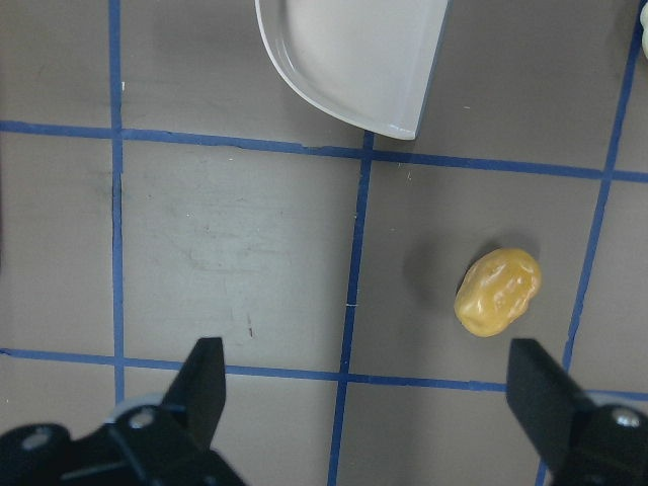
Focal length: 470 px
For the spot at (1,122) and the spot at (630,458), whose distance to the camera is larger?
spot at (1,122)

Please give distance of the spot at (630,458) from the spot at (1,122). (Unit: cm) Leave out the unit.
52.7

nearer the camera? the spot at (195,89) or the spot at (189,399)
spot at (189,399)

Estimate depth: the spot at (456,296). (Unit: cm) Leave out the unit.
48.0

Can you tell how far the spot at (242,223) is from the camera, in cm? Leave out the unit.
46.3

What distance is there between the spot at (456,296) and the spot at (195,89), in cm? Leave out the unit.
32.7

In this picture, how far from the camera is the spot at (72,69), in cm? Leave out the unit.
43.4

